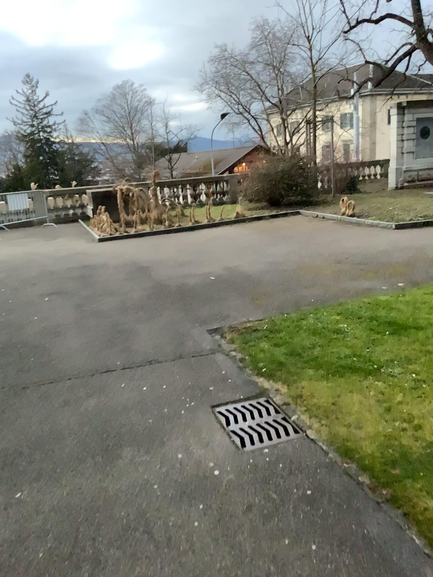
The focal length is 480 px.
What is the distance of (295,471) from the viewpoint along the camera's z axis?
235cm

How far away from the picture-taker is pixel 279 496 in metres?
2.19

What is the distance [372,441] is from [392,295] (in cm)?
267

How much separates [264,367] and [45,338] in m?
2.10

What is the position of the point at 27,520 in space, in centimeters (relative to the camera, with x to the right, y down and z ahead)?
(-84, 107, 214)

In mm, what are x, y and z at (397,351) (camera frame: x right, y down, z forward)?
(1329, 509, 3516)

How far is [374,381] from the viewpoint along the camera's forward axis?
123 inches

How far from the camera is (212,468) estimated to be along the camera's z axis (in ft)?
7.97

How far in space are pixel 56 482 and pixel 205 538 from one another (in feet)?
2.81

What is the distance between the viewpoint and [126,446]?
267cm

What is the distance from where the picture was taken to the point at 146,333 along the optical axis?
14.5 feet

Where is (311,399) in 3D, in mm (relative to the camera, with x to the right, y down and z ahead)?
(600, 733, 3010)

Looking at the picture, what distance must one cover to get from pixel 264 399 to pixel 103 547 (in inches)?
55.7

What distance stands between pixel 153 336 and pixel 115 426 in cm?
153

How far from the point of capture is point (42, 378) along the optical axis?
3572mm

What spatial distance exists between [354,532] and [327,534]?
113mm

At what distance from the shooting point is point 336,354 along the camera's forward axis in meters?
3.60

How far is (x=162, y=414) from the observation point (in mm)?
2986

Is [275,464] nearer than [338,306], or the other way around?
[275,464]
